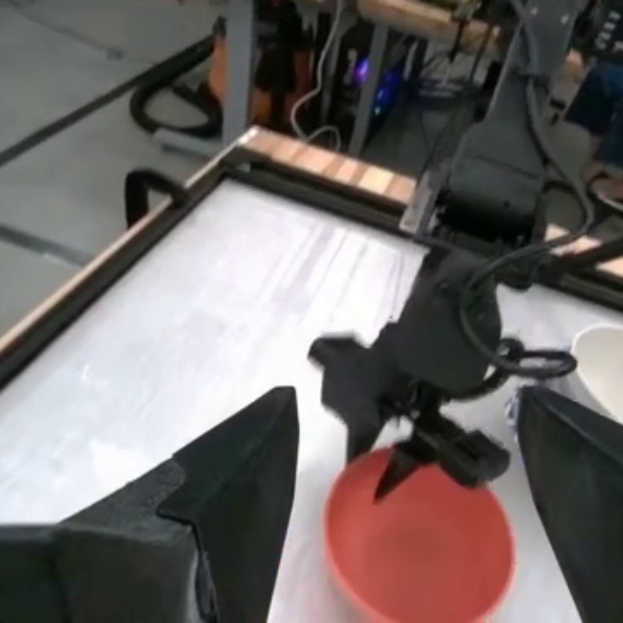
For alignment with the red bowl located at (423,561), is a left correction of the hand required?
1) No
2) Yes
1) No
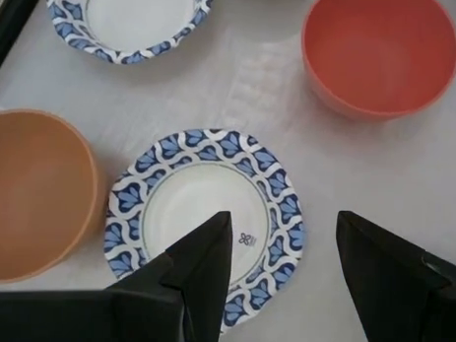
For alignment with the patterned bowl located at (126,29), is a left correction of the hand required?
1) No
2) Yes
2) Yes
